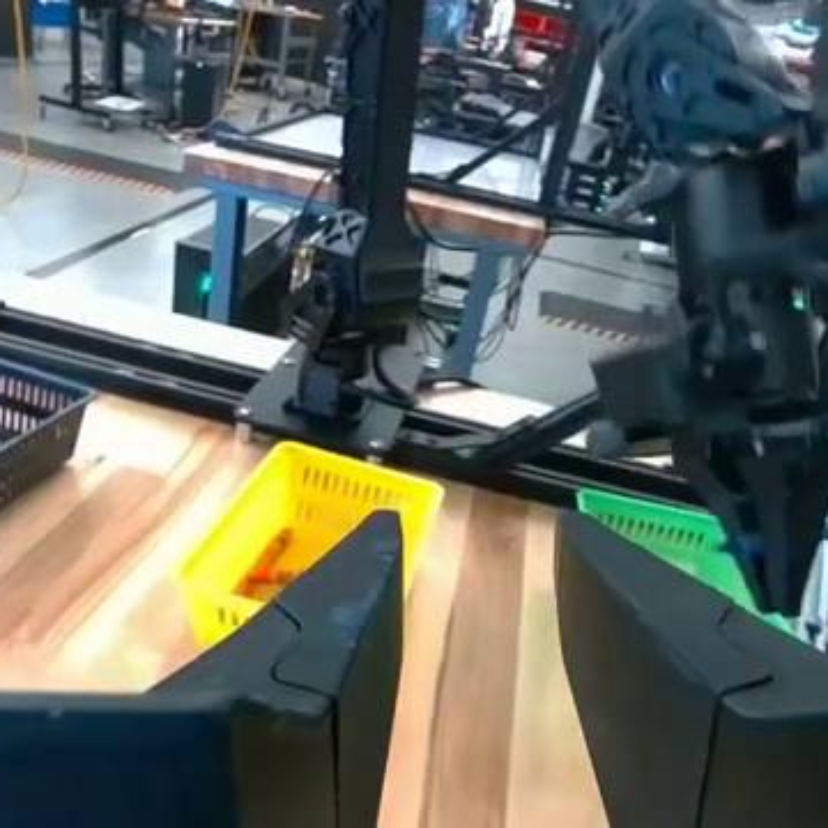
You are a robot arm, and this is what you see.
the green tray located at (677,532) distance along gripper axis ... 356 mm.
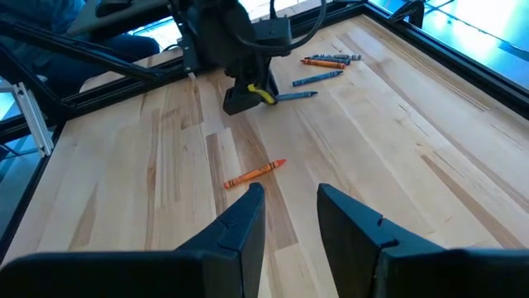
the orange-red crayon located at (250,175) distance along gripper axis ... 240 mm.
